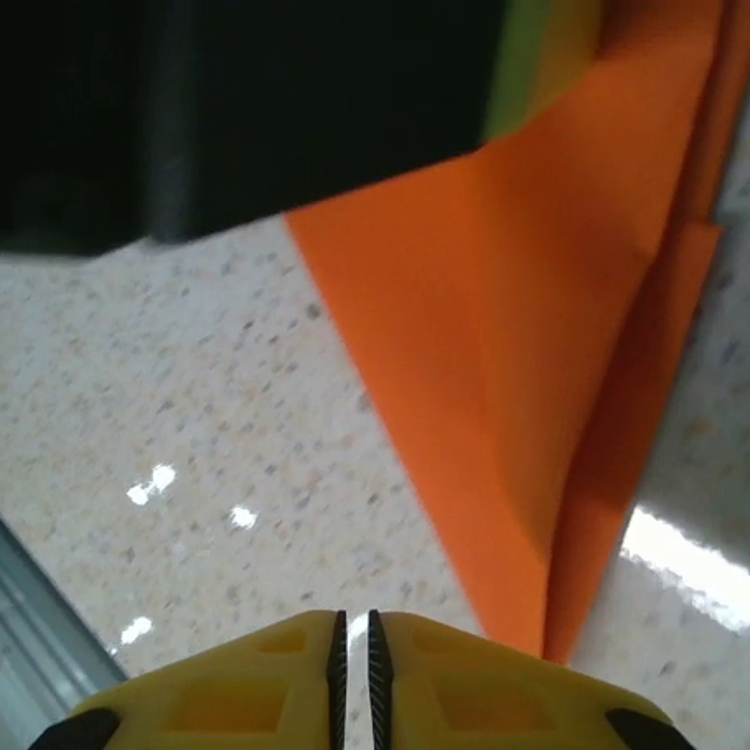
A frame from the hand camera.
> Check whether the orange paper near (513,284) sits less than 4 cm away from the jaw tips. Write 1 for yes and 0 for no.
0
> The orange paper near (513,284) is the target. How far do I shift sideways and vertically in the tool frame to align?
right by 2.7 cm, up by 4.1 cm
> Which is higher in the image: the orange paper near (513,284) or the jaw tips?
the orange paper near (513,284)
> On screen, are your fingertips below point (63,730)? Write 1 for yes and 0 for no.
0
